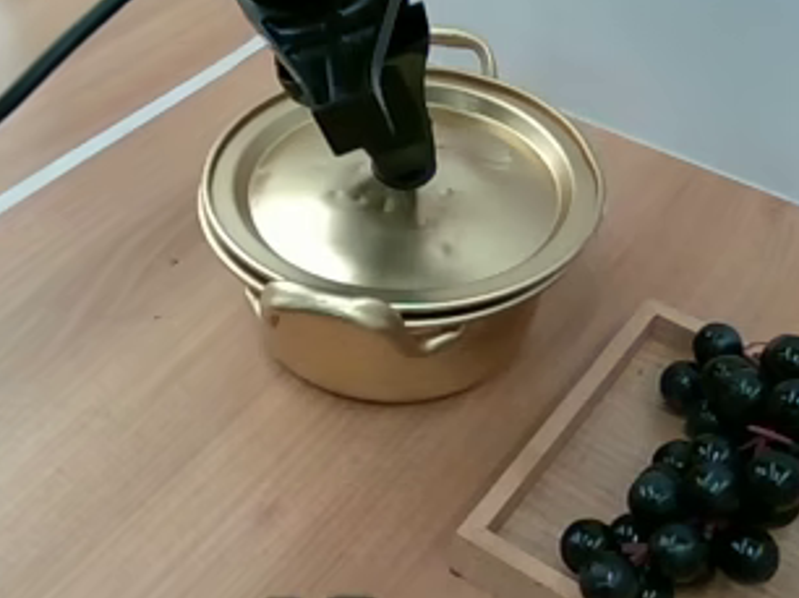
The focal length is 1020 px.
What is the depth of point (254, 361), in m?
0.457
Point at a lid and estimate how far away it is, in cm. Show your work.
Location: (510, 207)
Edges: (204, 190), (601, 190)
Apparent span = 601 - 204 = 397 px
True span ~ 16.8 cm
Distance = focal length * true span / apparent span = 1020 * 16.8 / 397 = 43.2 cm
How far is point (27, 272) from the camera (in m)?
0.491
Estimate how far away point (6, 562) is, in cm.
37.9
